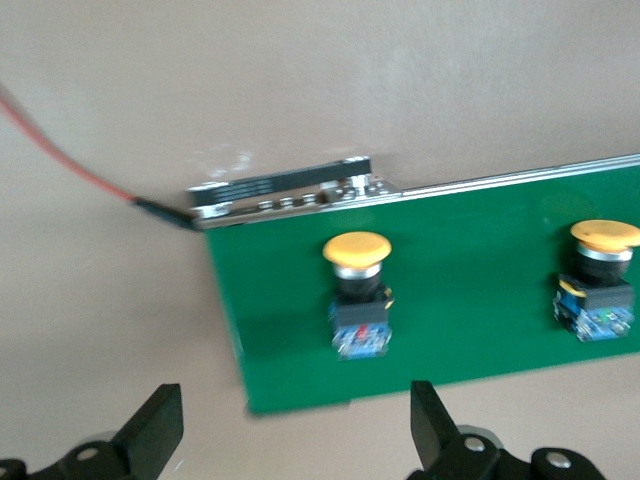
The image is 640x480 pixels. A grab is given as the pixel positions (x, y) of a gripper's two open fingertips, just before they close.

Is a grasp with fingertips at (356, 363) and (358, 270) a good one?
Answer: No

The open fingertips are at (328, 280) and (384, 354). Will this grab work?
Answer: No

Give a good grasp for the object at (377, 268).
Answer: [[319, 293], [402, 311]]

